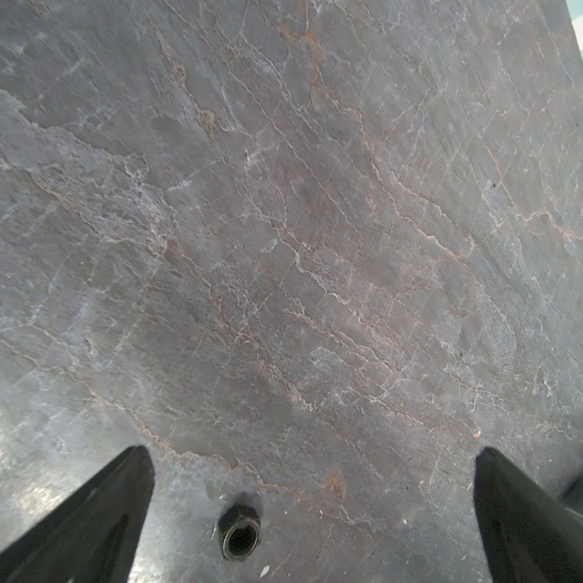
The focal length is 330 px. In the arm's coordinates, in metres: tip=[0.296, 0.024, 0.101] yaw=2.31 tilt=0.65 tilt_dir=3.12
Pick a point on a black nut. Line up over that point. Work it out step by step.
Black nut: at (239, 523)
Spot straight below the gripper: (224, 381)
Offset right in the picture ≈ 0.005 m
Offset up in the picture ≈ -0.068 m
Picture right, in the arm's axes = (cos(yaw), sin(yaw)) = (cos(2.31), sin(2.31)) = (-0.674, 0.739)
Picture up, in the arm's axes = (-sin(yaw), cos(yaw)) = (-0.739, -0.674)
Move = offset right × picture right + offset up × picture up = 0.005 × (-0.674, 0.739) + (-0.068) × (-0.739, -0.674) = (0.047, 0.050) m
New position = tip + move = (0.296, 0.024) + (0.047, 0.050) = (0.343, 0.074) m
Distance to move = √(0.047² + 0.050²) = 0.069 m
Lined up already (within 0.02 m)? 0.069 ≥ 0.02, so no
